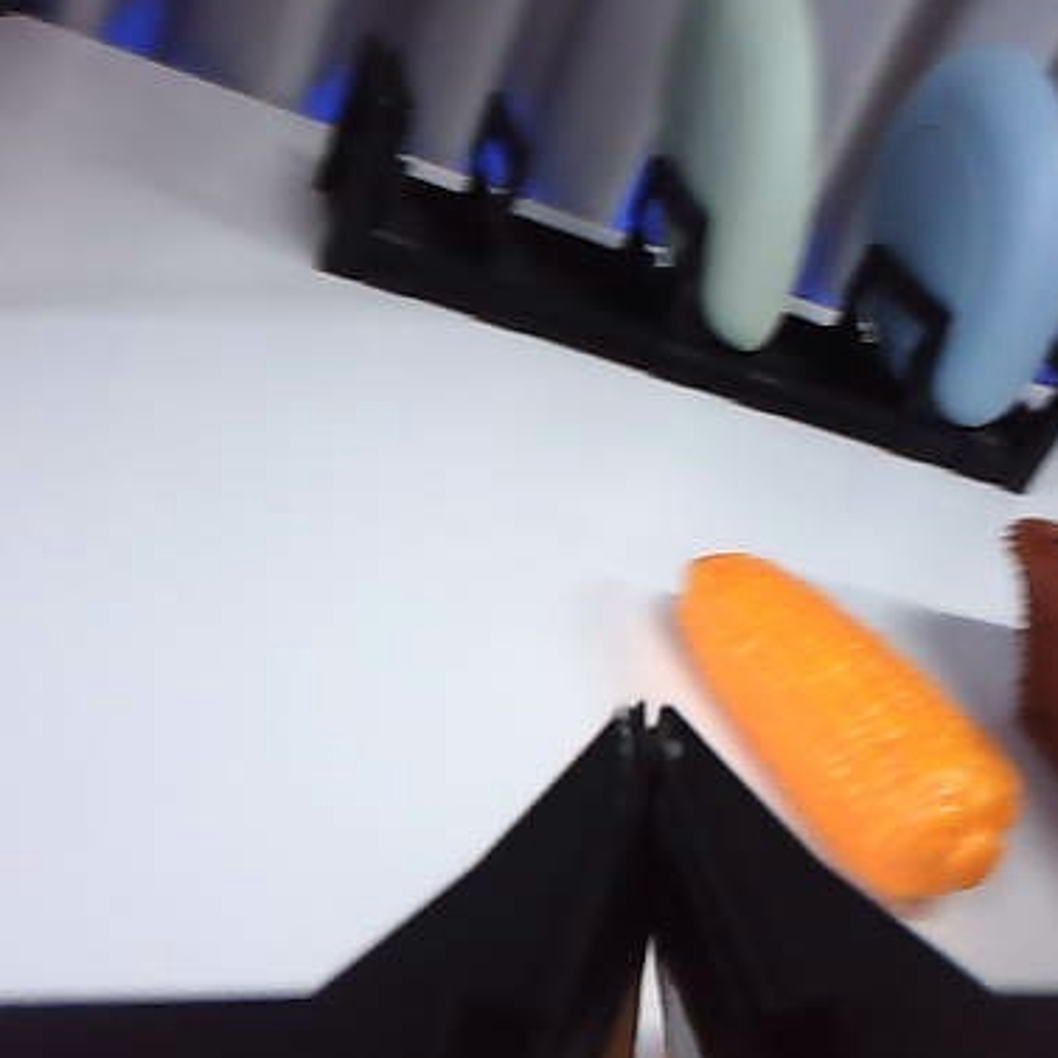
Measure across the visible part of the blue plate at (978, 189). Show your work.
True size ≈ 18.7 cm
Edges: (976, 49), (976, 425)
Size in the image = 425 - 49 = 376 px
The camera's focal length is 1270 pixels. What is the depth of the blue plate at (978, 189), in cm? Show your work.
Depth = focal length · true size / size in the image = 1270 · 18.7 / 376 = 63.2 cm
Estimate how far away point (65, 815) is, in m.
0.260
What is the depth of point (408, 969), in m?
0.081
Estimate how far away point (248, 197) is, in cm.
58.1
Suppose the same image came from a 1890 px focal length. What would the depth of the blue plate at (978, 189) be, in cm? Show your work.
Depth = focal length · true size / size in the image = 1890 · 18.7 / 376 = 94.0 cm
